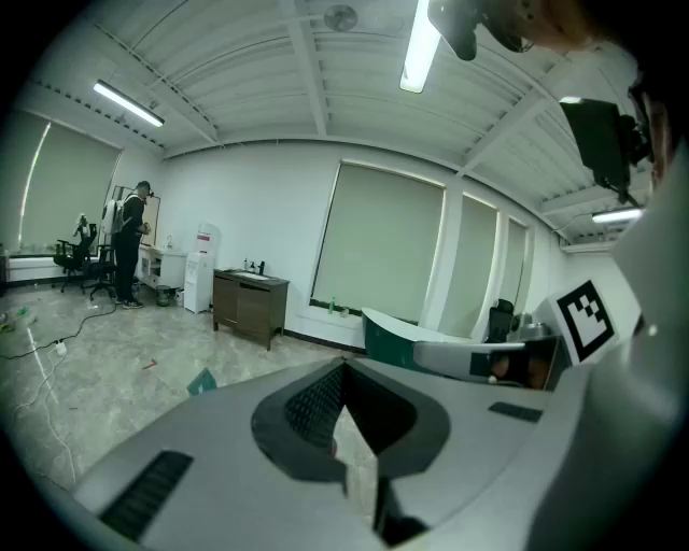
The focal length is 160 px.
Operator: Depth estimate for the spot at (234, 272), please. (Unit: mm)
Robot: 1738
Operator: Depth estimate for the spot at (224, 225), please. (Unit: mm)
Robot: 2107
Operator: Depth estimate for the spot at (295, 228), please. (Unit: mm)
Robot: 2038
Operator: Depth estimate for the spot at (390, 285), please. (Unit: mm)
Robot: 2156
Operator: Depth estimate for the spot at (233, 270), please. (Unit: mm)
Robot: 1806
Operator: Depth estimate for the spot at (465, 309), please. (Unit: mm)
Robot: 2054
